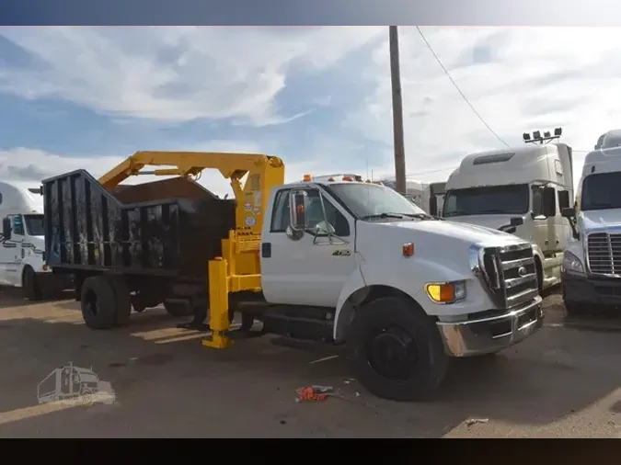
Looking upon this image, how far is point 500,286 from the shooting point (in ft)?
16.9

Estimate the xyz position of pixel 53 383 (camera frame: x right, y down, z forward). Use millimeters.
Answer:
(-2941, 1734, 6285)

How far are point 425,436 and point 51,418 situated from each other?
3.42 m

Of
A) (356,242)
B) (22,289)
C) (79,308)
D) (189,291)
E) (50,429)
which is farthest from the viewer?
(22,289)

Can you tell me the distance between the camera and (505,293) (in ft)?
17.1

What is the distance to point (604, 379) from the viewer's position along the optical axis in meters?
5.84

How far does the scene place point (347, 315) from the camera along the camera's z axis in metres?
5.74

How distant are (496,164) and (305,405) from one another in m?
7.51

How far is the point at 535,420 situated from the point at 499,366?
5.45ft

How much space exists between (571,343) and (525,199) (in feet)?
12.1

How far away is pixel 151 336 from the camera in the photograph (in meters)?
8.77

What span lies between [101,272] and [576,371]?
24.5 ft

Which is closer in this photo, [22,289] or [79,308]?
[79,308]

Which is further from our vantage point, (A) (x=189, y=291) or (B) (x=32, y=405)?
(A) (x=189, y=291)

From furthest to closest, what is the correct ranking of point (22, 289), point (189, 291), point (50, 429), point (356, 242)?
point (22, 289) → point (189, 291) → point (356, 242) → point (50, 429)

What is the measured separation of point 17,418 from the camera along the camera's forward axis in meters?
5.13

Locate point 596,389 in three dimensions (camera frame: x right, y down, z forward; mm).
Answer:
(2879, 1579, 5520)

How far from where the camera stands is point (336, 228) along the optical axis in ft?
19.4

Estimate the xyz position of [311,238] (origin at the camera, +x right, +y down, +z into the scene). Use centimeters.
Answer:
(1, 7, 606)

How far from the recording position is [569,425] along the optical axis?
4.61m

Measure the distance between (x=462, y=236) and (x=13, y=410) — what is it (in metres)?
4.67

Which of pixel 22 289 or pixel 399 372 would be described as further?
pixel 22 289

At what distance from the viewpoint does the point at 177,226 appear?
749cm
